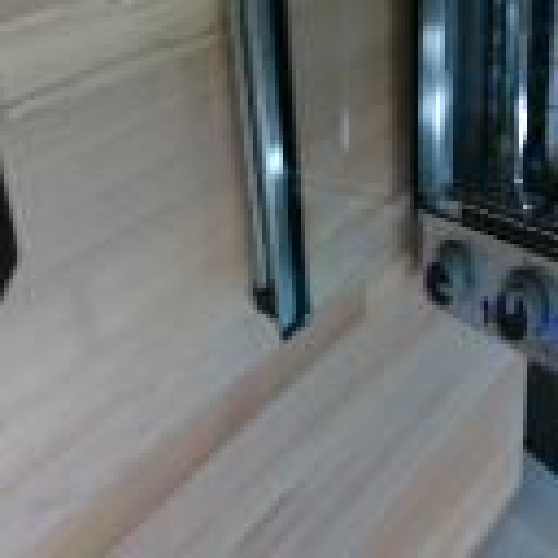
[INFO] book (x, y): not in frame
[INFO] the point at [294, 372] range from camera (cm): 45.5
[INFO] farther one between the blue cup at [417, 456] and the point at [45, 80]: not in frame
